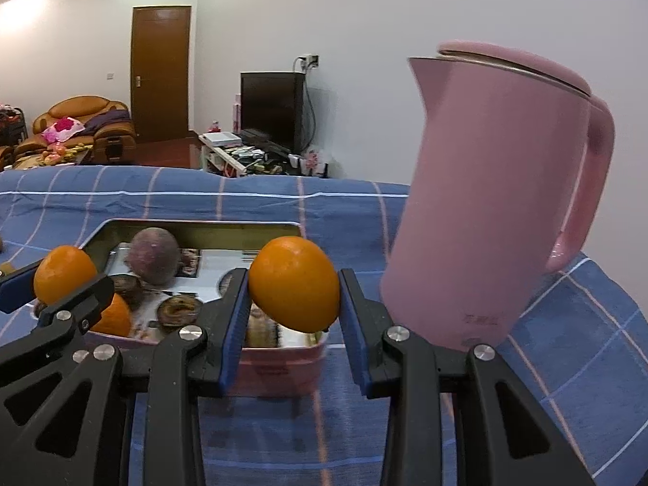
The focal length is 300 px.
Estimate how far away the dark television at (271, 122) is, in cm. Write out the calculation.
True size ≈ 47.8 cm
Opposite edges: (270, 150), (273, 72)
Apparent size = √((273 − 270)² + (150 − 72)²) = 78 px
Distance = focal length × true size ÷ apparent size = 300 × 47.8 ÷ 78 = 183.8 cm
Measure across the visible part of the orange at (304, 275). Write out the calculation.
True size ≈ 3.2 cm
Opposite edges: (271, 318), (323, 252)
Apparent size = √((323 − 271)² + (318 − 252)²) = 84 px
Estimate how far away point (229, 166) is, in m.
1.82
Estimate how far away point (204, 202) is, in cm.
31.9
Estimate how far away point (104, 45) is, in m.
3.13
